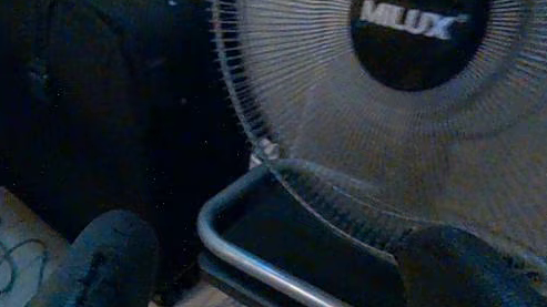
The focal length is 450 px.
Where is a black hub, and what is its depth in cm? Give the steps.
Pixel: (419, 2)
Endpoints: (351, 14), (487, 14)
Apparent size = 487 - 351 = 136 px
Physical size ≈ 8.6 cm
Distance = focal length * physical size / apparent size = 450 * 8.6 / 136 = 28.5 cm
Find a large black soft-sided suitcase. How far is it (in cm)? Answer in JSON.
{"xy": [104, 36], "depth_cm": 58.7}
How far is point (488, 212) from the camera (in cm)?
33.5
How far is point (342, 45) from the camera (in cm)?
33.2
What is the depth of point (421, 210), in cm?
37.5
